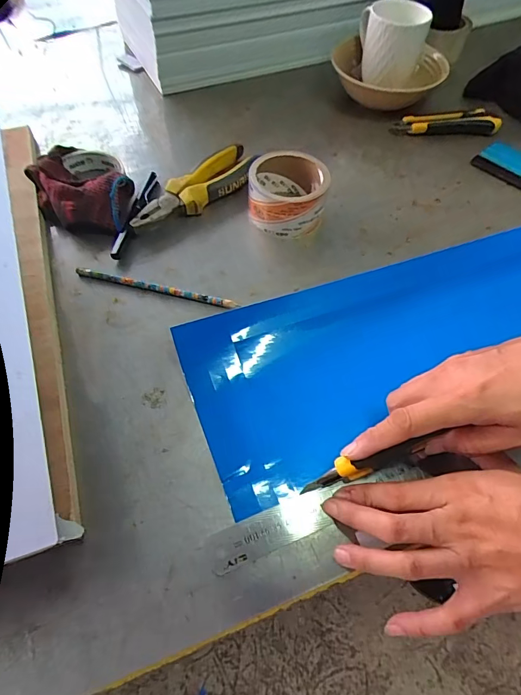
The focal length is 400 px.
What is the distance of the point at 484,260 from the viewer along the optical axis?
451 millimetres

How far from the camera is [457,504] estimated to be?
10.53 inches

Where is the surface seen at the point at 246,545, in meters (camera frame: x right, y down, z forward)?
(-0.011, 0.146, 0.297)

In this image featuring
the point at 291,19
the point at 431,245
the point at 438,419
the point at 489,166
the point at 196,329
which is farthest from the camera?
the point at 291,19

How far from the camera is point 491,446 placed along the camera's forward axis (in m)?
0.280

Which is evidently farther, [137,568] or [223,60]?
[223,60]

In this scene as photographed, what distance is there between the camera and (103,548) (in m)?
0.295

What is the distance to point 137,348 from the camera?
383mm

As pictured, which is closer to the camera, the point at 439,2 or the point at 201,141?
the point at 201,141

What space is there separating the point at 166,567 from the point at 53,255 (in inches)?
13.30

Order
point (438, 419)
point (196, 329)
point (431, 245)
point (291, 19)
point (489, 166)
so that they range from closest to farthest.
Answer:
point (438, 419)
point (196, 329)
point (431, 245)
point (489, 166)
point (291, 19)

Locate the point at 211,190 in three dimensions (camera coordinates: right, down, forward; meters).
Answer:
(-0.057, -0.185, 0.475)

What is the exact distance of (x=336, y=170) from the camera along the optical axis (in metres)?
0.534

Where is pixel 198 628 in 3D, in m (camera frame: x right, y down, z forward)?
(-0.042, 0.187, 0.269)

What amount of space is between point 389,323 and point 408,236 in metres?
0.139

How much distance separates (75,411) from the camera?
0.347m

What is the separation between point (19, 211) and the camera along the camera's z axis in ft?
1.468

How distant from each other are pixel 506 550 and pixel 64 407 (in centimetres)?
33.6

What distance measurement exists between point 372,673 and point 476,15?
4.346 feet

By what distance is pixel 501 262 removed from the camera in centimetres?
45.1

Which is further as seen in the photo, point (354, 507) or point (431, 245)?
point (431, 245)

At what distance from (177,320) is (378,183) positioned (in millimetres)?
325

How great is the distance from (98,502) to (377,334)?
0.285 m
